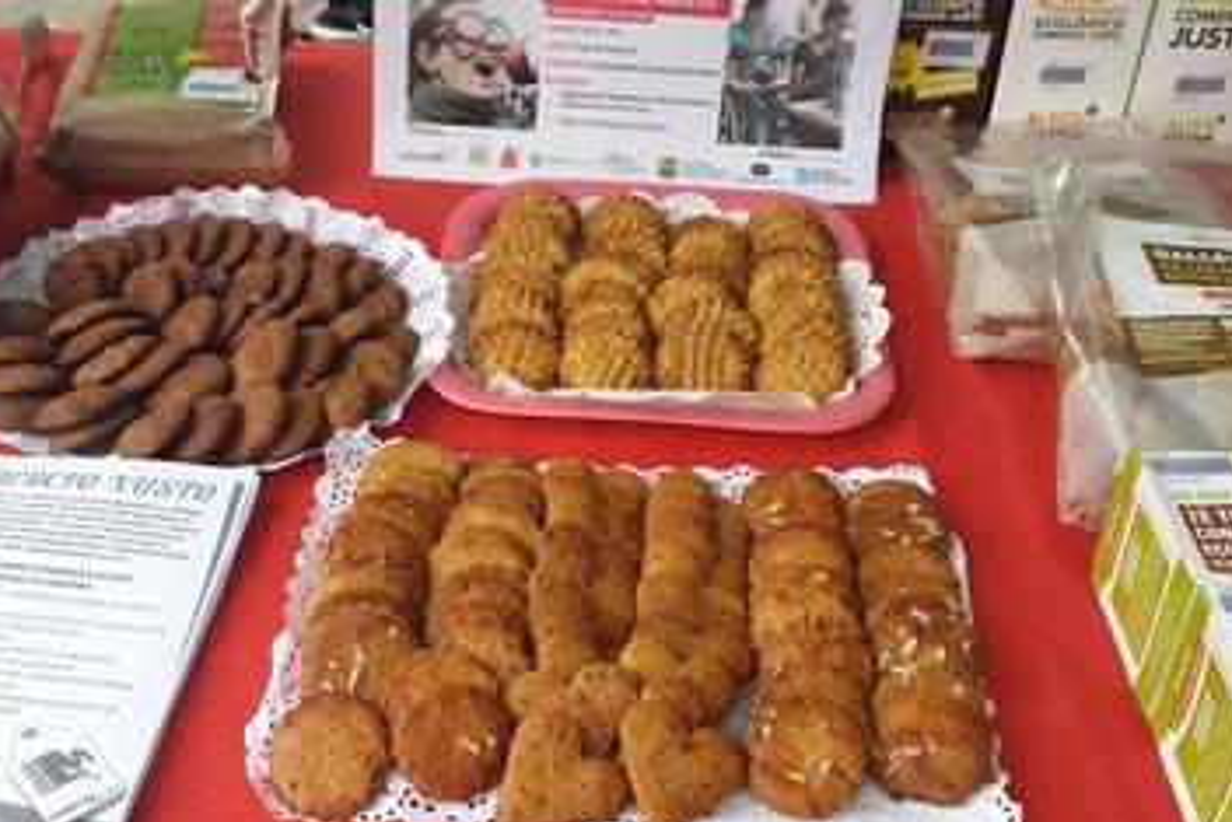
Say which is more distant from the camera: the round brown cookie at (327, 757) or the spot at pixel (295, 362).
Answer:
The spot at pixel (295, 362)
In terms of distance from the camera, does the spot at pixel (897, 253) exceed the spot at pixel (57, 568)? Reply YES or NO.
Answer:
YES
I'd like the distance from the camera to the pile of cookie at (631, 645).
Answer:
Approx. 1.21 meters
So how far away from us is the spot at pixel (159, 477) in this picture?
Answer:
Approx. 1.32 meters
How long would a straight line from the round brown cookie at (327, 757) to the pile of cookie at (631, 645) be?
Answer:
Approx. 0.16 meters
